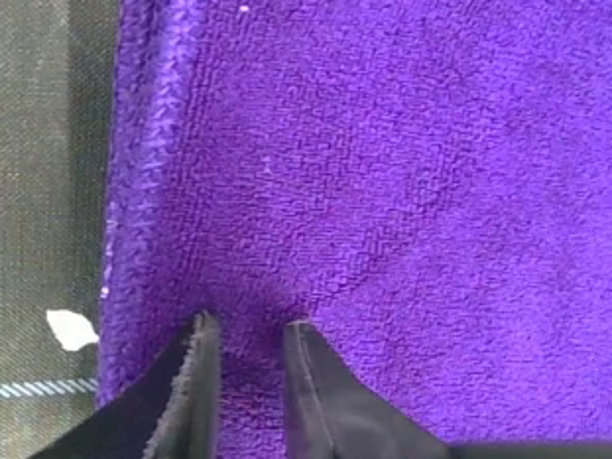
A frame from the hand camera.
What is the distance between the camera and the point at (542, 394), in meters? 0.177 meters
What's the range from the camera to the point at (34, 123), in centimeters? 13.1 centimeters
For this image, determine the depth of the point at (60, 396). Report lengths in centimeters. 14.7 centimeters
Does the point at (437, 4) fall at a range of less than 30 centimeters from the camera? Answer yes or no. yes
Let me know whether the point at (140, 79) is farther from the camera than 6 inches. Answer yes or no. no
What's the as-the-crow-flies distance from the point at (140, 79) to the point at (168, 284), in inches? 1.4 inches
